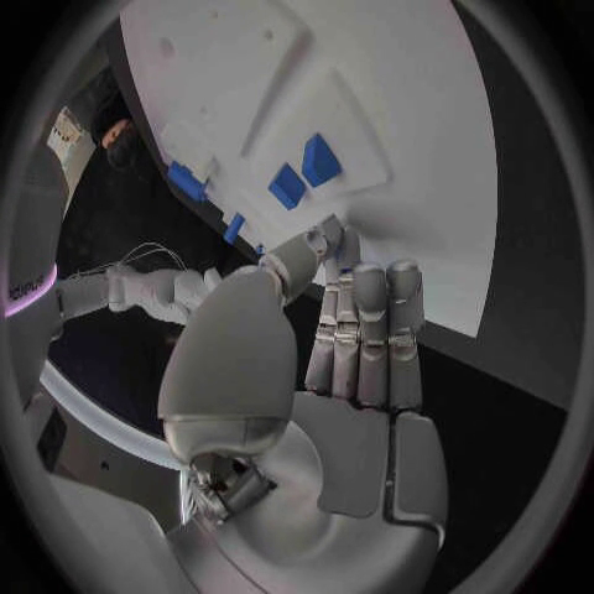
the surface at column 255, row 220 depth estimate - 8.5 inches.
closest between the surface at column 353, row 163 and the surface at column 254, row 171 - The surface at column 353, row 163.
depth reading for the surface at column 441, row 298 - 4.6 inches.
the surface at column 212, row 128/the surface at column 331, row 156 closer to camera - The surface at column 331, row 156.
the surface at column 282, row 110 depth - 2.9 inches.
